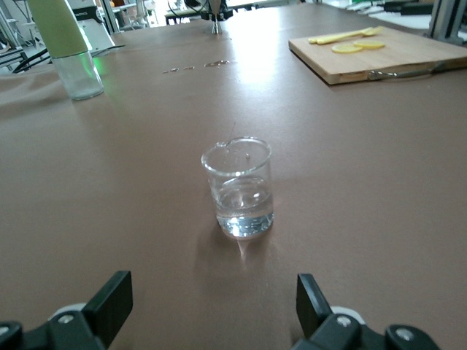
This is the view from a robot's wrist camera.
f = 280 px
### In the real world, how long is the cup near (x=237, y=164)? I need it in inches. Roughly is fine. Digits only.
3

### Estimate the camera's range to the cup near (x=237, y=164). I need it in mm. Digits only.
206

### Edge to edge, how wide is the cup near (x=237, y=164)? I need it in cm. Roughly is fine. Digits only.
4

